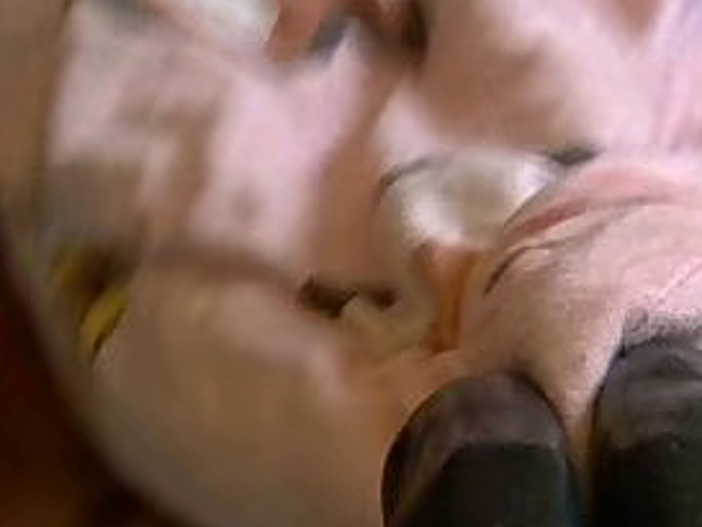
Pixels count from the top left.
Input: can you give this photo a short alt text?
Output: a blurry close-up of crumpled pale pink fabric with dark gripper tips pressing into it.
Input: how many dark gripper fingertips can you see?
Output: two
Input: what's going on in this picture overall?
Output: the view is mostly filled with rumpled, pinkish cloth that has some white, orange and yellow patches on it. the gripper's dark fingertips are at the lower right, up against the folds. it's pretty blurry, and the lower left corner is dark brown.
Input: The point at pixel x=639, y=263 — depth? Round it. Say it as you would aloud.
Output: Nine centimetres
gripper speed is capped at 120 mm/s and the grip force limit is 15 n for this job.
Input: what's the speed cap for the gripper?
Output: 120 mm/s
